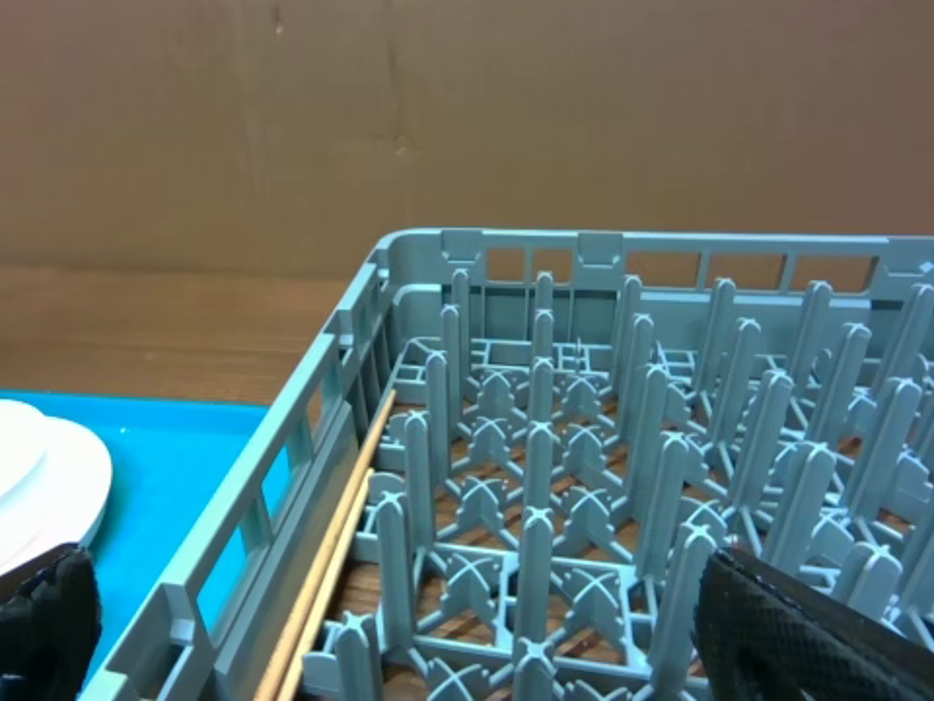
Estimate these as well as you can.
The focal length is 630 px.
Tell me whether the jaws would still fall short of the wooden stick near column 298, row 633 once pushed 20 centimeters along their axis.
No.
left or right to line up w/ the dish rack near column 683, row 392? Tell me briefly.
Right, as far as I can tell.
In the eye-in-hand camera, how far vertically is the wooden stick near column 298, row 633 from the gripper's approach line? Roughly is fine. Tell me briefly.
Around 14 centimeters down, I think.
How far away does the dish rack sit from the point where this was shot? Roughly is fine. Tell me briefly.
I'd estimate 42 centimeters.
how much left or right till im lined up with the wooden stick near column 298, row 633
Roughly is fine. Tell me briefly.
Close to 4 centimeters left.
